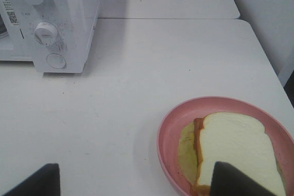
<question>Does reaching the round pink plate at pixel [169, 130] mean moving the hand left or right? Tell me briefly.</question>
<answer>To center on the round pink plate at pixel [169, 130], the arm must translate right.</answer>
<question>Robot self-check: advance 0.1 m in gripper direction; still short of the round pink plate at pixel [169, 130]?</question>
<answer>yep</answer>
